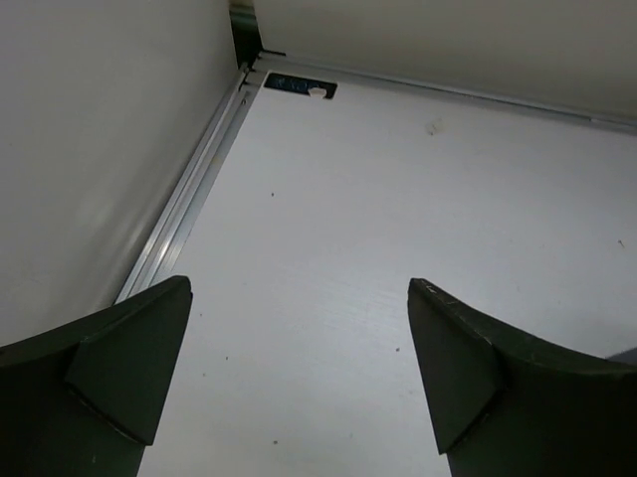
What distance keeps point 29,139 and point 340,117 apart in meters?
0.377

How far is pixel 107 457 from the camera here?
0.305 feet

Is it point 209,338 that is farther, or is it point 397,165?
point 397,165

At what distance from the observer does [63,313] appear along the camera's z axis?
1.439 ft

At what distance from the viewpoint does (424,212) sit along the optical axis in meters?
0.487

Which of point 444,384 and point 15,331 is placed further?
point 15,331

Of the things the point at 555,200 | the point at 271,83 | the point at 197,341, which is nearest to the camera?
the point at 197,341

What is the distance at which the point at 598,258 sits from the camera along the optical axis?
1.464 ft

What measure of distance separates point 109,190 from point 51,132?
0.107 metres

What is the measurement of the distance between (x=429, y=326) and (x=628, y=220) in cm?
48.9

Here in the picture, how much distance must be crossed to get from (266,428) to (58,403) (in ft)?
1.167

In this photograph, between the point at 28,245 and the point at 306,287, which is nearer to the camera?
the point at 28,245

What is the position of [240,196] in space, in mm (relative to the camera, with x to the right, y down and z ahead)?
(-93, -61, 516)

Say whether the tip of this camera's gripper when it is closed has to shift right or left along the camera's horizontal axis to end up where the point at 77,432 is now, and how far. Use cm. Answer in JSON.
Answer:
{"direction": "left", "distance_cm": 4.4}

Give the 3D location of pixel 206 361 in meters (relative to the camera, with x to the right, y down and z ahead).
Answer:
(-0.114, 0.130, 0.427)

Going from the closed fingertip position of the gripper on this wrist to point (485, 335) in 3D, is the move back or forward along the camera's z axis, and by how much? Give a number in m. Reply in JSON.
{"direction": "back", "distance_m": 0.062}

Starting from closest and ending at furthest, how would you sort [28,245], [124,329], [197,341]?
[124,329]
[28,245]
[197,341]

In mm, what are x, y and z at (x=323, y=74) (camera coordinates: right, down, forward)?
(20, -261, 603)

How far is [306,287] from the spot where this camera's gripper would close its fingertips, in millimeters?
308

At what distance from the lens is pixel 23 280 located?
14.70 inches

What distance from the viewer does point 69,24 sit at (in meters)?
0.342

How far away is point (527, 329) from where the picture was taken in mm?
418

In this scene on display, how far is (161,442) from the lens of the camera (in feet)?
1.295

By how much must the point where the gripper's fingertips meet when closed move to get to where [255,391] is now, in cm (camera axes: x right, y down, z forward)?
(-5.3, 14.0, 26.0)

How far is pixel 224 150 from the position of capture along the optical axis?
55.7cm

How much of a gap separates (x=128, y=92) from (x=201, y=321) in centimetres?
27.1

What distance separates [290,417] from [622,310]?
1.232 ft
